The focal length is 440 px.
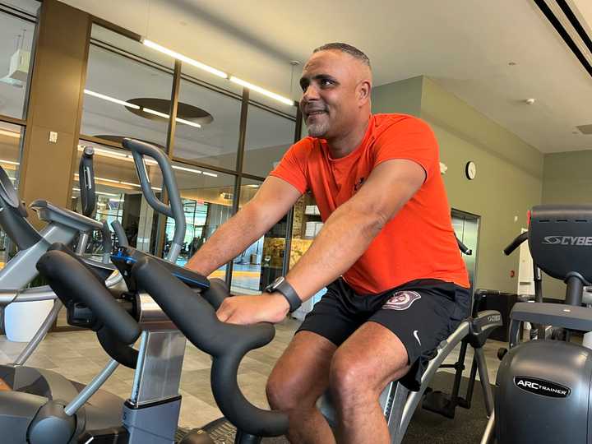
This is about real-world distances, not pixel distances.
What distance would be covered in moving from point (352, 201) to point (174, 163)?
5.55 meters

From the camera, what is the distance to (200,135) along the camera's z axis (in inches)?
260

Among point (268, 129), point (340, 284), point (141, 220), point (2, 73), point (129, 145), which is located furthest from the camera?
point (268, 129)

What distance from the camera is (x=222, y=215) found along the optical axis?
701 cm

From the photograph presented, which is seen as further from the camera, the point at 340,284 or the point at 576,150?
the point at 576,150

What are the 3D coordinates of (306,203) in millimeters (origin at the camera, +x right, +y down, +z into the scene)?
(172, -309, 7410)

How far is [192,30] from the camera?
5383 millimetres

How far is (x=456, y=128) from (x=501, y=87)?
0.83m

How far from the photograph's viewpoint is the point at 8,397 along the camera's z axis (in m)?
1.14

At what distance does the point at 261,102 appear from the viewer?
7.22 metres

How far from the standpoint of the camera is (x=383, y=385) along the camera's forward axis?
109 centimetres

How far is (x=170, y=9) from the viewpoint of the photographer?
496 centimetres

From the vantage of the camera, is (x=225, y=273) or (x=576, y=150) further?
(x=576, y=150)

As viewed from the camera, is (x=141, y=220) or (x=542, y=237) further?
(x=141, y=220)

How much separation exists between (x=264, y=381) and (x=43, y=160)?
3399 millimetres

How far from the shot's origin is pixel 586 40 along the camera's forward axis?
16.2 feet

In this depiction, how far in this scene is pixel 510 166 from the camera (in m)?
8.45

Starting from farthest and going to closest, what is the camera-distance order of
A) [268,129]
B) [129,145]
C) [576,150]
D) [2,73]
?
1. [576,150]
2. [268,129]
3. [2,73]
4. [129,145]

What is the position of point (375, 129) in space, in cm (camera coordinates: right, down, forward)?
(25, -29, 140)

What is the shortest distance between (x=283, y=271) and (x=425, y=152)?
649cm

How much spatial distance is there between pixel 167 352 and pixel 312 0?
4525mm

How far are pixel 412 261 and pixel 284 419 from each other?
28.1 inches

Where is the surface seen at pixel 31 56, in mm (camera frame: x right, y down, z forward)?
(-2867, -1797, 4812)
